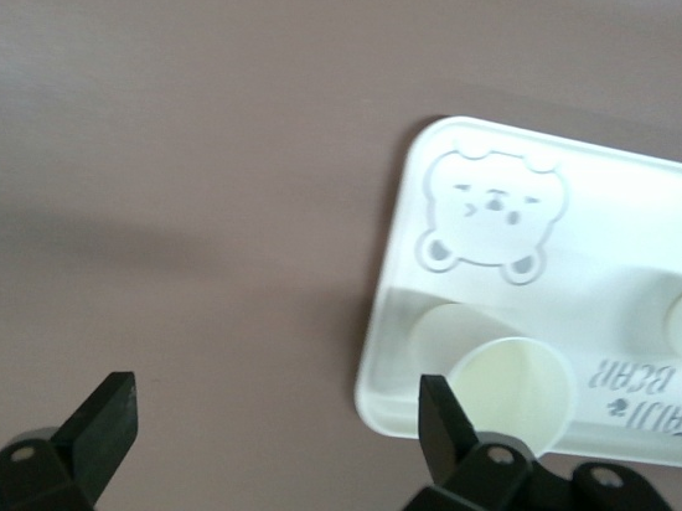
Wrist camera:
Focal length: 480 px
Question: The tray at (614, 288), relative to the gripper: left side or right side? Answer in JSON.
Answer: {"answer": "right"}

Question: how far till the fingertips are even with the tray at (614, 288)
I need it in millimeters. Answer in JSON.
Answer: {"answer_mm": 181}

